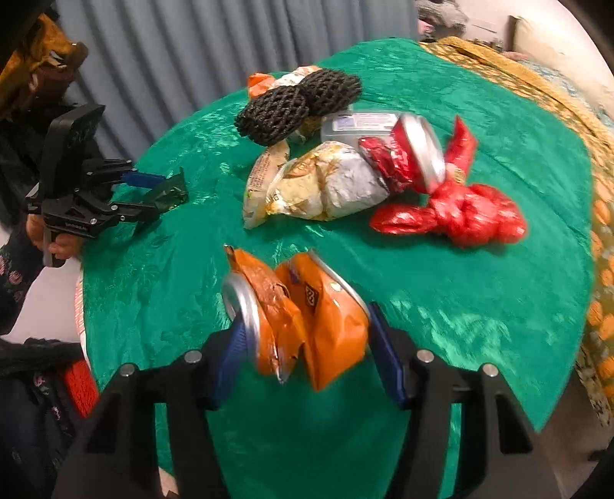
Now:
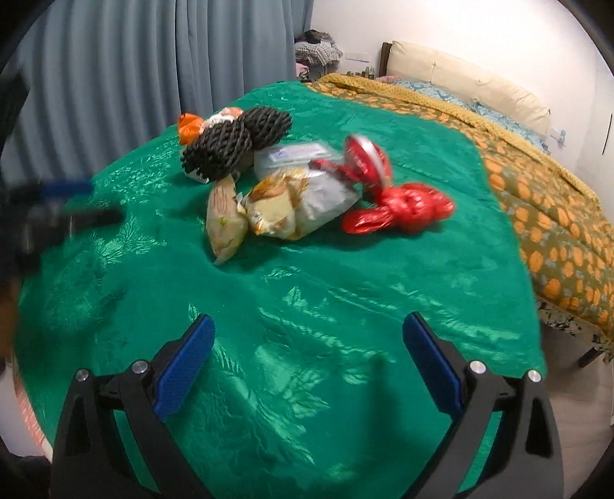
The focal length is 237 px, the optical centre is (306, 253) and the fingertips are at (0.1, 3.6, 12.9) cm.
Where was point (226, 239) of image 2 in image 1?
[250, 210]
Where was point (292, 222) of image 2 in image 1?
[315, 204]
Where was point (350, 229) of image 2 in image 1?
[376, 225]
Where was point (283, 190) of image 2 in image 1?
[308, 172]
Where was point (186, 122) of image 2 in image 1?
[256, 82]
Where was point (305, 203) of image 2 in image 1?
[331, 188]
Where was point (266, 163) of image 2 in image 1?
[326, 131]
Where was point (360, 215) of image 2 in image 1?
[395, 212]
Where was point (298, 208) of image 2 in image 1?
[325, 191]
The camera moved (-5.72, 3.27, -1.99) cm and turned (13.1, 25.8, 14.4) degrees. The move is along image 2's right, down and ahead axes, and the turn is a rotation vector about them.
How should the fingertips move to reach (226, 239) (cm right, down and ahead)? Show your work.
Match in image 1: (250, 210)
Lens distortion: small
Corrected for the turn = (250, 210) rotated by (-13.1, -25.8, -14.4) degrees = (111, 296)
Disparity in x = 111 - 226 = -115 px
Pixels from centre = 111 - 306 = -195 px
Depth = (focal length × move right - pixels from centre × move ahead) / disparity = (237 × (-5.72) - (-195) × (-1.99)) / (-115) = (-1355.64 - 388.05) / (-115) = -1743.69 / (-115) = 15.2 cm
Right of the camera ≈ -5.3 cm
Down from the camera ≈ -1.0 cm
From the fingertips = (right, down, depth) - fingertips = (-5.3, -1.0, 15.2) - (0.1, 3.6, 12.9) = (-5.4, -4.6, 2.3) cm
Would the fingertips close on that exact spot? no
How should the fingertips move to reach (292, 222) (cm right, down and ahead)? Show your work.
Match in image 1: (315, 204)
Lens distortion: small
Corrected for the turn = (315, 204) rotated by (-13.1, -25.8, -14.4) degrees = (197, 271)
Disparity in x = 197 - 292 = -95 px
Pixels from centre = 197 - 306 = -109 px
Depth = (focal length × move right - pixels from centre × move ahead) / disparity = (237 × (-5.72) - (-109) × (-1.99)) / (-95) = (-1355.64 - 216.91) / (-95) = -1572.55 / (-95) = 16.6 cm
Right of the camera = (x - centre x) × depth / focal length = (292 - 306) × 16.6 / 237 = -1.0 cm
Down from the camera = (y - centre y) × depth / focal length = (222 - 253) × 16.6 / 237 = -2.2 cm
From the fingertips = (right, down, depth) - fingertips = (-1.0, -2.2, 16.6) - (0.1, 3.6, 12.9) = (-1.1, -5.8, 3.7) cm
Would the fingertips close on that exact spot? no
